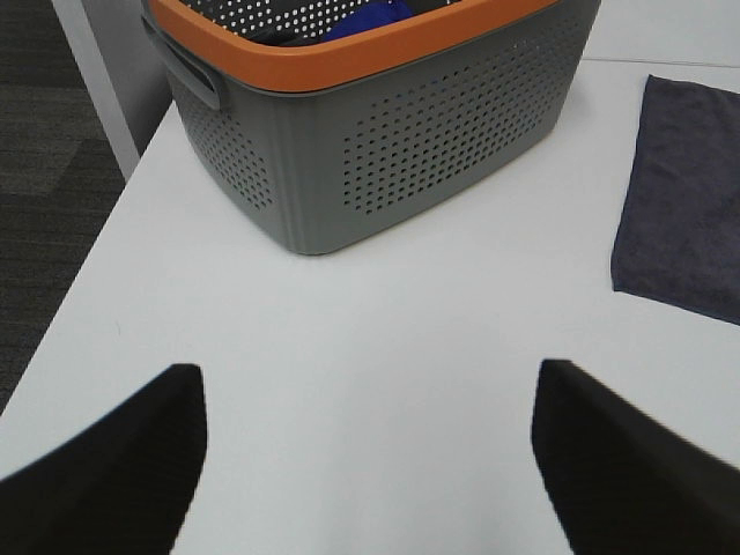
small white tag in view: no
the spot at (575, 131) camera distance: 60.0 centimeters
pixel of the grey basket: (382, 149)
